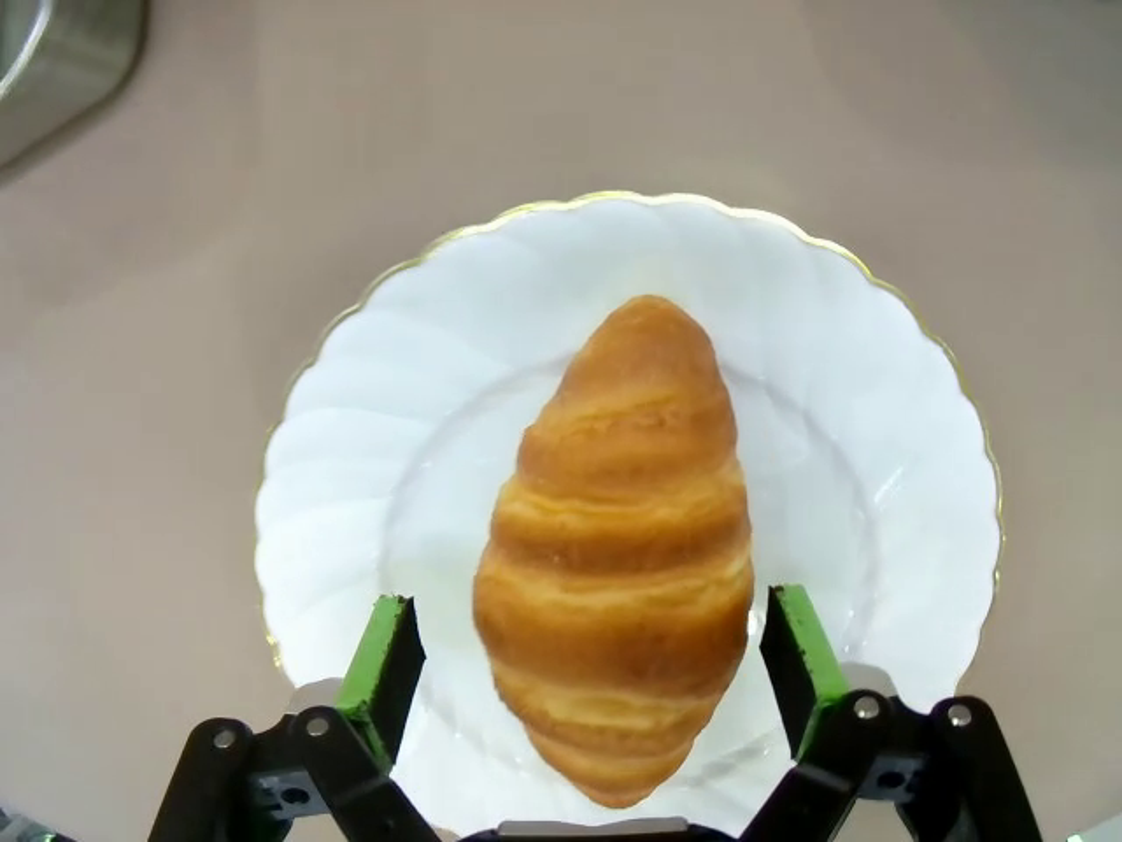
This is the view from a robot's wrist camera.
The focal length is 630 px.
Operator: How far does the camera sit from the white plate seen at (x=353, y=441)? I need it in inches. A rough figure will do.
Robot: 7 inches
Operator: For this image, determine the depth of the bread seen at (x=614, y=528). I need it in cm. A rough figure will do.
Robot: 13 centimetres
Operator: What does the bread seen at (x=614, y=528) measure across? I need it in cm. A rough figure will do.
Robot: 6 centimetres
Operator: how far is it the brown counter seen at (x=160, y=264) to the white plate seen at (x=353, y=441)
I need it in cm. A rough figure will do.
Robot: 9 centimetres
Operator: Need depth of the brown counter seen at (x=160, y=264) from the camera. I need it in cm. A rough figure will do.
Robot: 17 centimetres
